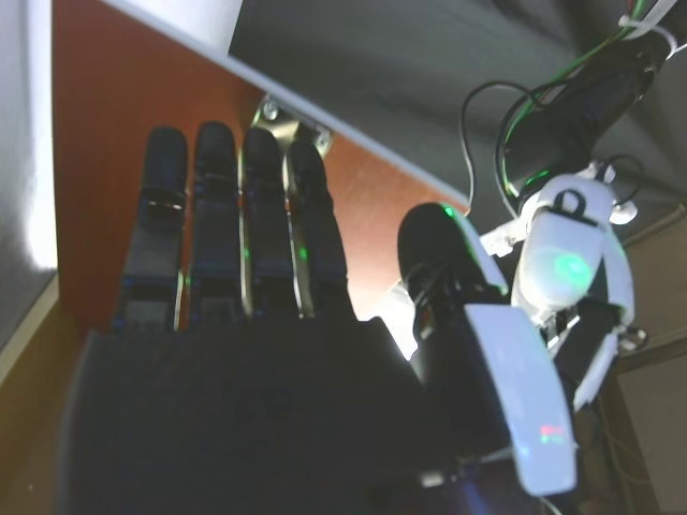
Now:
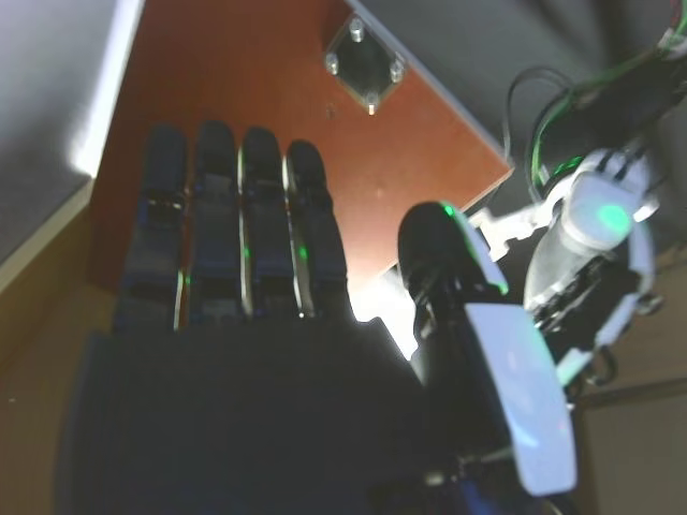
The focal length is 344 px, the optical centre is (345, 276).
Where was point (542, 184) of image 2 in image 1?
[515, 195]
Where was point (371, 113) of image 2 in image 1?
hidden
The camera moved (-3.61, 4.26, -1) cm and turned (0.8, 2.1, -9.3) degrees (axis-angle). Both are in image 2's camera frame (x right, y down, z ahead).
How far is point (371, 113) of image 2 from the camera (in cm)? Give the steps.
In image 1: hidden, so can't triangulate
Depth: about 21.1 cm
